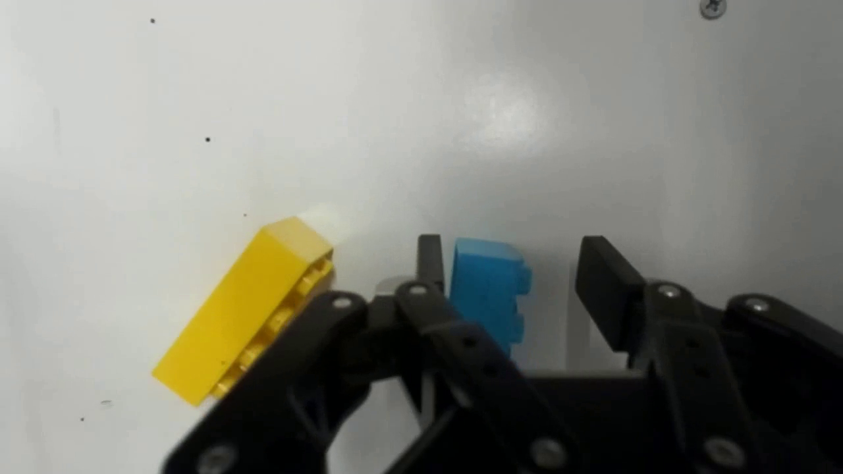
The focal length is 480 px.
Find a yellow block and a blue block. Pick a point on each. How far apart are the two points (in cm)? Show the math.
Yellow block: at (240, 318), depth ≈ 15.3 cm
Blue block: at (484, 290), depth ≈ 14.5 cm
Difference in the image plane ≈ 7.7 cm
Depth difference = 15.3 - 14.5 = 0.8 cm
Straight-line distance = sqrt(difference in the image plane^2 + depth difference^2) = sqrt(7.7^2 + 0.8^2) = 7.7 cm
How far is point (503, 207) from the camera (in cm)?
17.3
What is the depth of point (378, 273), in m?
0.180
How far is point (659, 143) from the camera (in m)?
0.166
